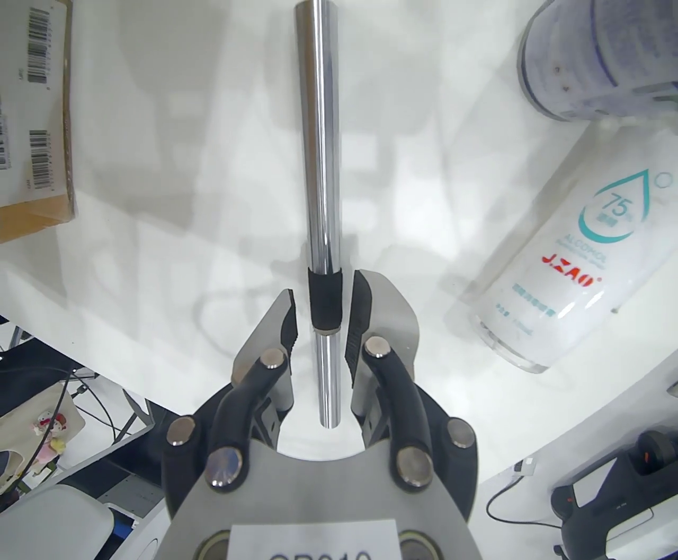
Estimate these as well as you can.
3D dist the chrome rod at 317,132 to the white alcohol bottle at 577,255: 107 mm
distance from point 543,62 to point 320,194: 91 mm
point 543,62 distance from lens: 74 mm
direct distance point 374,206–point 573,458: 1379 mm
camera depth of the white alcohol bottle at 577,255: 83 mm
